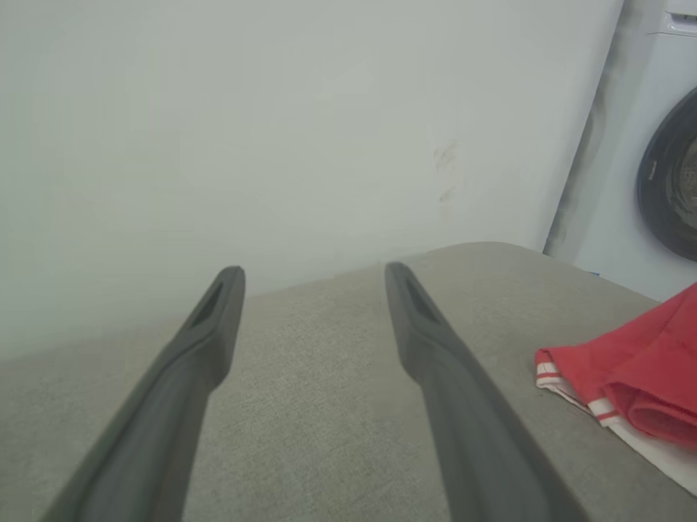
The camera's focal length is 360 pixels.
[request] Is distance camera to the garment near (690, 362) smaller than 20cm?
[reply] Nope
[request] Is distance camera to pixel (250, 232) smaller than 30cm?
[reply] Nope
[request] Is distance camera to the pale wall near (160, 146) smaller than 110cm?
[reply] Yep
